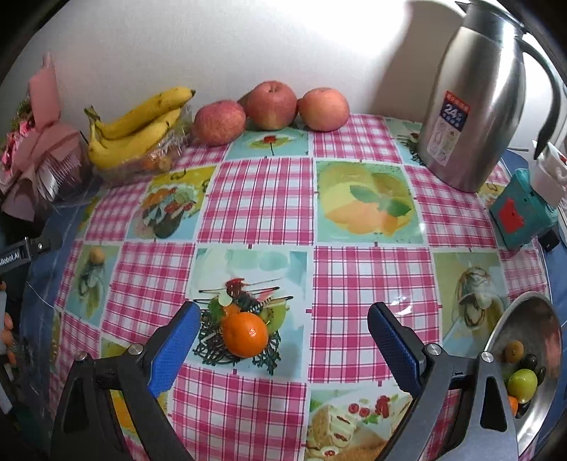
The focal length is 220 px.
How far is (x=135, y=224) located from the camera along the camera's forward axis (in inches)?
9.65

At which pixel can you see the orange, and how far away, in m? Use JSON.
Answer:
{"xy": [245, 334], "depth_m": 0.146}

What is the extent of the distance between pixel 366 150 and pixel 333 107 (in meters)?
0.073

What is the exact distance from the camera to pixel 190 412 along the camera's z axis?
142mm

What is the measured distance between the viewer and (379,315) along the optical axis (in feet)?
0.318

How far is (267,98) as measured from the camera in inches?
10.00

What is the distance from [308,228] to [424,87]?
325 millimetres

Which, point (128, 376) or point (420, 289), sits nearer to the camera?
point (128, 376)

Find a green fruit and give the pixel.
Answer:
[522,382]

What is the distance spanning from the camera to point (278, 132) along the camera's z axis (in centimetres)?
29.8

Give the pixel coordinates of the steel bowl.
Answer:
(531, 315)

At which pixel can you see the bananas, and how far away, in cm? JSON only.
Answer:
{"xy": [136, 125], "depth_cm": 25.4}

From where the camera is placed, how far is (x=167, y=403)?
0.478 feet

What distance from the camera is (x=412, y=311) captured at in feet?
0.536

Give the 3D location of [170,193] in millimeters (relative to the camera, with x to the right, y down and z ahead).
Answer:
(-152, -68, 261)

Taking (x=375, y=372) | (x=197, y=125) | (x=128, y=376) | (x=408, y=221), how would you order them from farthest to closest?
(x=197, y=125)
(x=408, y=221)
(x=375, y=372)
(x=128, y=376)

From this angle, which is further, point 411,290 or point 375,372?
point 411,290

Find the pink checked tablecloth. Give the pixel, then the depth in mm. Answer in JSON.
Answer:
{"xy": [371, 280], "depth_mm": 183}

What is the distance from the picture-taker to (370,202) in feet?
0.719

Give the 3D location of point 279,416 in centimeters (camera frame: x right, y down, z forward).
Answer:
(-0.3, 14.3, 13.8)

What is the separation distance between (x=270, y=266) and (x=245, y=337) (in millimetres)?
74

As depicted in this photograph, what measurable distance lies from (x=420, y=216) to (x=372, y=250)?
0.251 feet
